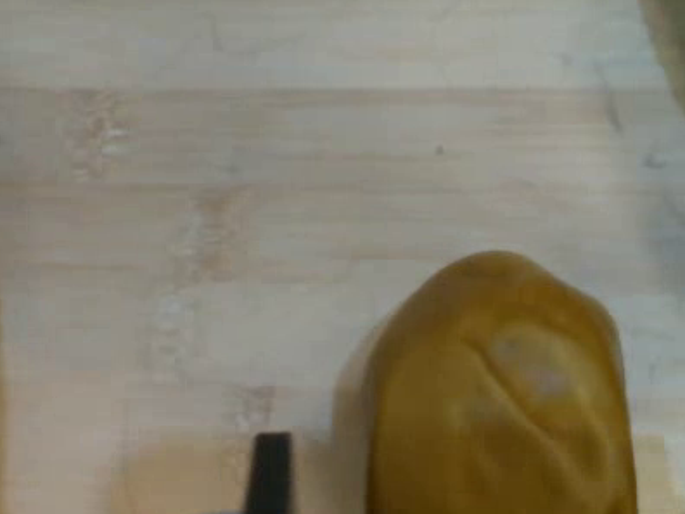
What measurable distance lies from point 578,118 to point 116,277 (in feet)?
0.383

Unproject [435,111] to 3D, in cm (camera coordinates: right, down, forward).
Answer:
(2.2, -3.5, 25.5)

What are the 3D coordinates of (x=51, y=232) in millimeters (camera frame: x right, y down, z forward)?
(-71, -6, 255)

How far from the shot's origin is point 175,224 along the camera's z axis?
0.830ft

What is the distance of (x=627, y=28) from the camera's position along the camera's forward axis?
0.257 metres

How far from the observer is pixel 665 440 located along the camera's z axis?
0.762 ft

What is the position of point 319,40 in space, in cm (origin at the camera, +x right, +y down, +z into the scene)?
(-0.6, -5.4, 26.2)

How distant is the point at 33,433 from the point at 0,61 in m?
0.095

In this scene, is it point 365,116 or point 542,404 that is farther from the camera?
point 365,116

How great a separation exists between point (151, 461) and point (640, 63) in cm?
14.9

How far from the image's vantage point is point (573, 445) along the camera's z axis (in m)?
0.179

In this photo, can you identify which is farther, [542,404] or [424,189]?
[424,189]

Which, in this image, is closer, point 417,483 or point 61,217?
point 417,483

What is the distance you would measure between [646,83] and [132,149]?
0.125 m

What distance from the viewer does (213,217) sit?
0.253 metres

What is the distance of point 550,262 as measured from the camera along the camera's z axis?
0.244m

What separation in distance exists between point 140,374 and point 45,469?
0.031 m

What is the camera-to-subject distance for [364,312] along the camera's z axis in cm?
24.4

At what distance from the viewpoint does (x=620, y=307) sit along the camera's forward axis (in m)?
0.240

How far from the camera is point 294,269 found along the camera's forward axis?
0.248m

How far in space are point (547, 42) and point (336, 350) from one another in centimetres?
9.1
